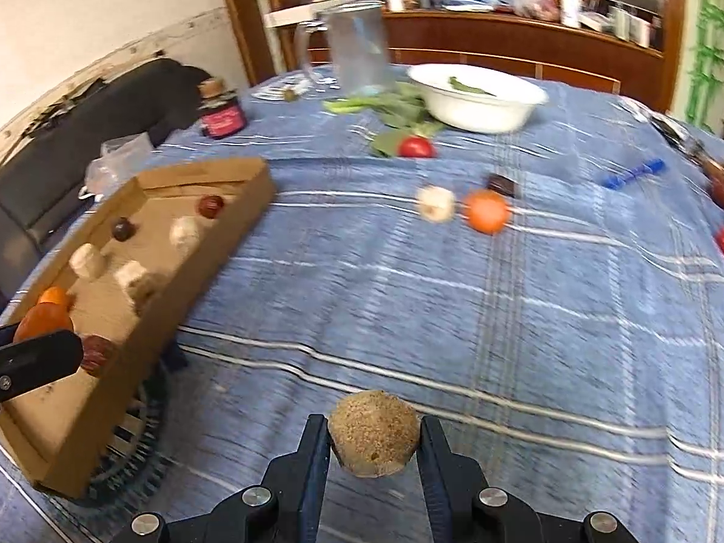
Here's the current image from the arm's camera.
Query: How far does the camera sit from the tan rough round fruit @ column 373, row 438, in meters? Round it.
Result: 0.11 meters
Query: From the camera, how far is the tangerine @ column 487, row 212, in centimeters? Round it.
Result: 24 centimeters
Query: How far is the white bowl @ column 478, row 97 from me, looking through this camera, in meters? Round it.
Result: 0.30 meters
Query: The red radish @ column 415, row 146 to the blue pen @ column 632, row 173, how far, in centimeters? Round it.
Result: 23 centimeters
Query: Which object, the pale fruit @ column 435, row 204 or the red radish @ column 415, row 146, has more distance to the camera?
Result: the red radish
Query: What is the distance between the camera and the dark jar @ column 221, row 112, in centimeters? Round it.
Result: 42 centimeters
